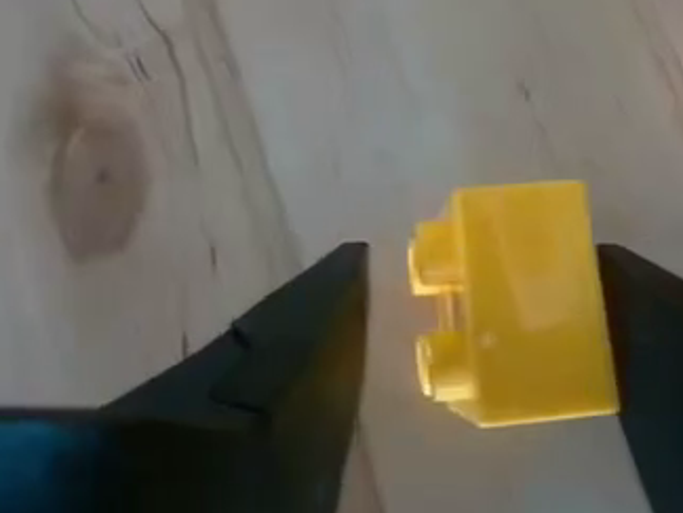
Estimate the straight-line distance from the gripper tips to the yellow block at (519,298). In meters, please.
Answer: 0.018 meters
